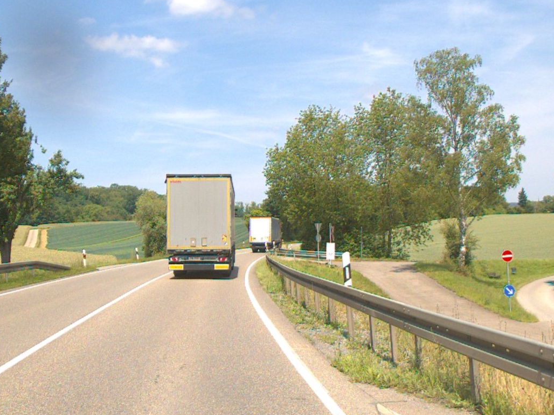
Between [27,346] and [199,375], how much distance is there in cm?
381

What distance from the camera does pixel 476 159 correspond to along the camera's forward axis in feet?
207

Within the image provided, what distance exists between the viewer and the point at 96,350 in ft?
39.6

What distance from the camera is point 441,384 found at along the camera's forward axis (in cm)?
884

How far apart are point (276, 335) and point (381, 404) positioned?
6149mm

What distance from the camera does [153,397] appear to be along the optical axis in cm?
843

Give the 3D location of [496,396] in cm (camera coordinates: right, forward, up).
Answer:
(193, 780, -160)

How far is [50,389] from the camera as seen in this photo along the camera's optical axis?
28.8 ft

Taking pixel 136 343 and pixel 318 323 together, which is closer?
pixel 136 343

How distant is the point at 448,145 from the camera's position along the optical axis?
6227 cm

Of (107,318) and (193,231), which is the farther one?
(193,231)

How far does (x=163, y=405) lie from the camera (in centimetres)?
812

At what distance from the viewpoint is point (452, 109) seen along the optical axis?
62.3 metres

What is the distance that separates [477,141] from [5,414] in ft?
194

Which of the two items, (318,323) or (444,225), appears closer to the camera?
(318,323)

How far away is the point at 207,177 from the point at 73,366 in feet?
76.2

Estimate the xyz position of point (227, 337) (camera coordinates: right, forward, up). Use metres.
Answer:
(-0.79, 14.01, -2.01)

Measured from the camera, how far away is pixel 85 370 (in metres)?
10.2

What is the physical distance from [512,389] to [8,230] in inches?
2335

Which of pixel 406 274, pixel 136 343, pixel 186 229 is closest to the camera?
pixel 136 343

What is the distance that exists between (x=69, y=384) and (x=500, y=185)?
55.7 m

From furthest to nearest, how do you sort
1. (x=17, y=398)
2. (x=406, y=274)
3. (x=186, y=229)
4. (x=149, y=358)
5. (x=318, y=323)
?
(x=406, y=274)
(x=186, y=229)
(x=318, y=323)
(x=149, y=358)
(x=17, y=398)

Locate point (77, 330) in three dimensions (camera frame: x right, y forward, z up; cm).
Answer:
(-345, 1481, -203)
